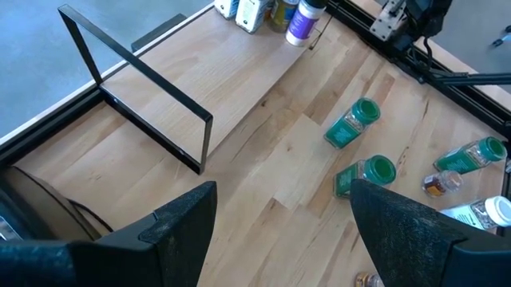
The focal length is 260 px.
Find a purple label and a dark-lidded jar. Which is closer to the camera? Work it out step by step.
Purple label: at (302, 24), depth ~ 48.2 cm
Dark-lidded jar: at (361, 115), depth ~ 41.2 cm
Compare the depths: 41.2 < 48.2
Closer: dark-lidded jar
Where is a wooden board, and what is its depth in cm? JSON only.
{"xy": [286, 242], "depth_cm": 40.2}
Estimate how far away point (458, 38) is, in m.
2.376
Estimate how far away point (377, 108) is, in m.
0.420
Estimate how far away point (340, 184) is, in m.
0.439
